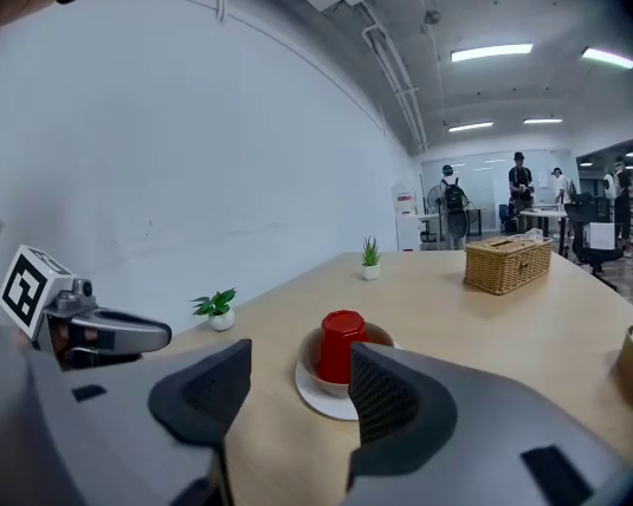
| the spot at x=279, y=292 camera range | 56.0 centimeters. |
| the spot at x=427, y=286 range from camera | 43.3 centimeters. |
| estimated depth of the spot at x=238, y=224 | 55.4 centimeters. |
